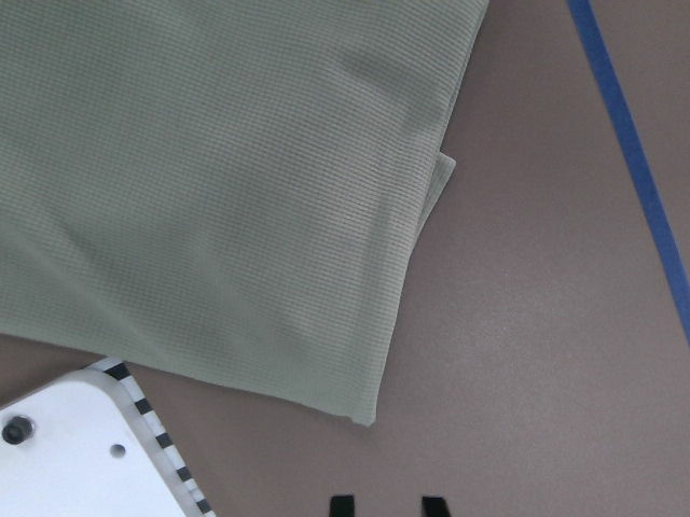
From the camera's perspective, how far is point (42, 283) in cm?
21.8

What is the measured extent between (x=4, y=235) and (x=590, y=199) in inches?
10.48

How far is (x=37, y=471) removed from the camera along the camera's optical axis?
0.234 m

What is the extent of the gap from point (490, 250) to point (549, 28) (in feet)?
0.346

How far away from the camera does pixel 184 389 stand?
9.36 inches

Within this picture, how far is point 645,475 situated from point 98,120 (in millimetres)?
324

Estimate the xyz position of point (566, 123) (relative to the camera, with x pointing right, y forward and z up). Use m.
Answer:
(0.104, 0.235, 0.063)

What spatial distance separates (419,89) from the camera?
226mm

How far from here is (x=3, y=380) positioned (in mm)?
230

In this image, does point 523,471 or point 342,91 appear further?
point 523,471

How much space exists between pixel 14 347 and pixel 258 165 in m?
0.141

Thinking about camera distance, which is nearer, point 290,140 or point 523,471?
point 290,140

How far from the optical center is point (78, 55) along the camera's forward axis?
206 mm

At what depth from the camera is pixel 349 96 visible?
222 mm

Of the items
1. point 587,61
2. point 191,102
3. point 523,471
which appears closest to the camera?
point 191,102

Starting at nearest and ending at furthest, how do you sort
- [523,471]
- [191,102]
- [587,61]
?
[191,102], [587,61], [523,471]

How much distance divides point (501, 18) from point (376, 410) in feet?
0.640

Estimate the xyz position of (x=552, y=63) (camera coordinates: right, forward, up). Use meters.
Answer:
(0.095, 0.231, 0.090)

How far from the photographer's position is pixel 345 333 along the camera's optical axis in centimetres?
23.4

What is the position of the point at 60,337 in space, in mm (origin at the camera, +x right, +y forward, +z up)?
(-129, 226, -37)

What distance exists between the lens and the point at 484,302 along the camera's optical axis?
24.6 centimetres

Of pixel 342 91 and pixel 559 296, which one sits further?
pixel 559 296

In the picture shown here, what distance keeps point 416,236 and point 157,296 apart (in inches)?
4.80
